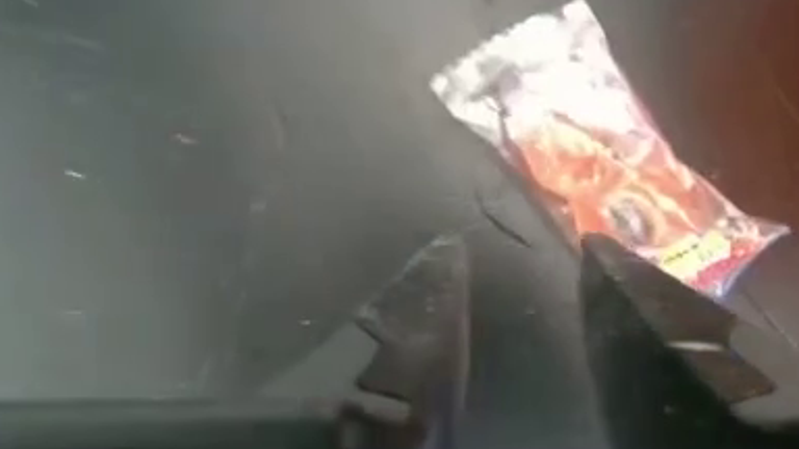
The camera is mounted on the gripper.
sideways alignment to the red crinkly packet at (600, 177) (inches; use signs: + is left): -0.8
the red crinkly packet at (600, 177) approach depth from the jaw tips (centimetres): 4.5
